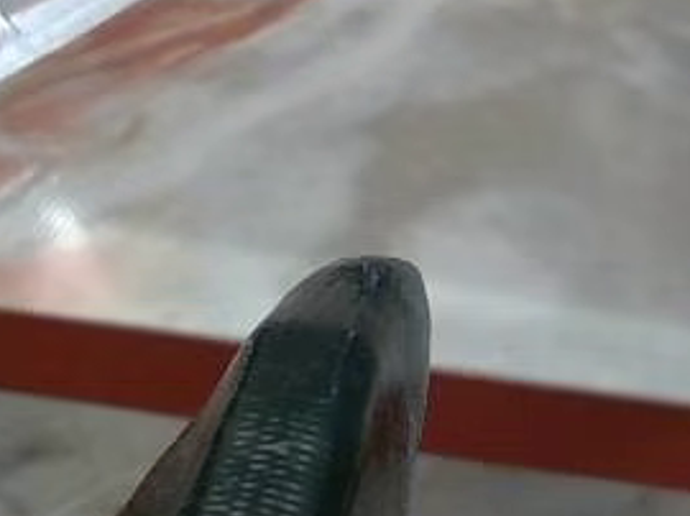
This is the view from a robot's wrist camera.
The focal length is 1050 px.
Input: Estimate depth: the spot at [571, 146]. (in centimeters) Number only.
Output: 16.0
Input: Seen from the camera, which is farther off, the spot at [246, 106] or the spot at [619, 287]?
Output: spot at [246, 106]
Input: what is distance between the spot at [210, 65] and the spot at [325, 514]
(in centimeters) Number only.
Output: 13.4
